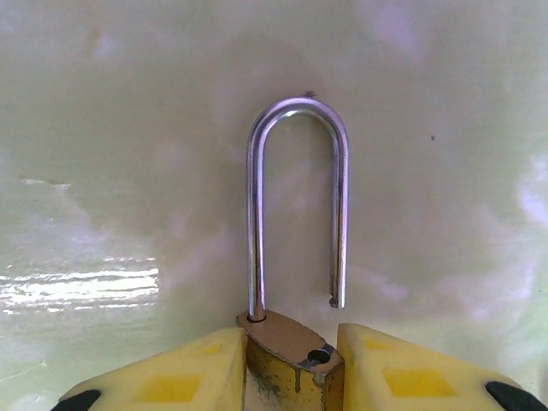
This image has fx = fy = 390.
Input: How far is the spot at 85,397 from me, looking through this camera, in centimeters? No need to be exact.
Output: I'd estimate 6 cm.
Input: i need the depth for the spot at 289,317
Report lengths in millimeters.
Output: Maybe 101 mm.
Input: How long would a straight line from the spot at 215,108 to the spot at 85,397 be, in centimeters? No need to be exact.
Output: The distance is about 6 cm.
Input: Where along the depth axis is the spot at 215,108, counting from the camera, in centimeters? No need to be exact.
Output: I'd say 9 cm.
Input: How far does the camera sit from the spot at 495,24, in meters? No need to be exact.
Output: About 0.09 m from the camera.
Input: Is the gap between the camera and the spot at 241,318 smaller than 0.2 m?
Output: yes
